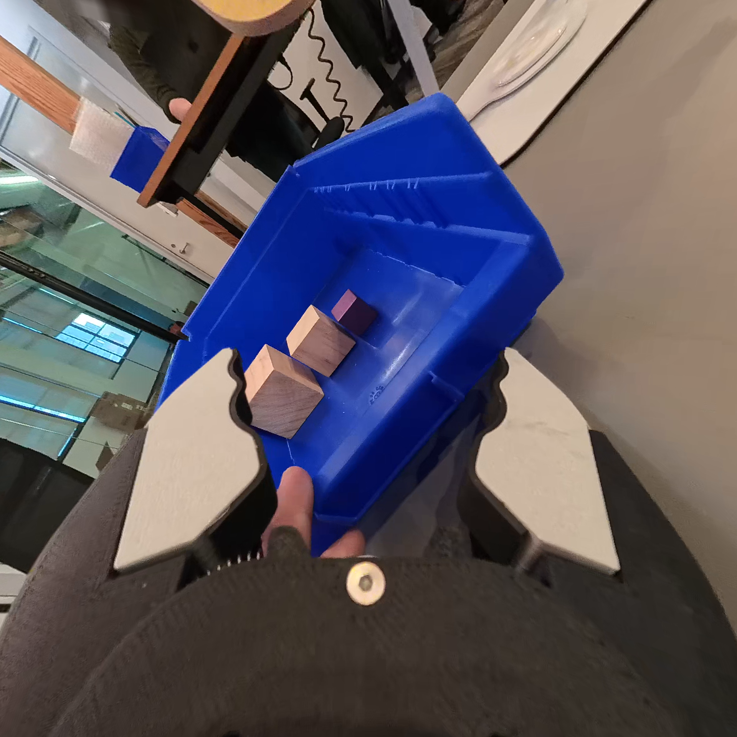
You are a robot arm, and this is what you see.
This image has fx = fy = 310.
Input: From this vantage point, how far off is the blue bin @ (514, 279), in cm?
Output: 11.2 cm
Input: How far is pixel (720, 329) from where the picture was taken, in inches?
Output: 4.1 in
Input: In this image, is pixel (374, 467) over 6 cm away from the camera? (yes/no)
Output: yes
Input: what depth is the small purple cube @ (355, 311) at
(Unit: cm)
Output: 23.4 cm
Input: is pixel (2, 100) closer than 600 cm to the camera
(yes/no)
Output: yes
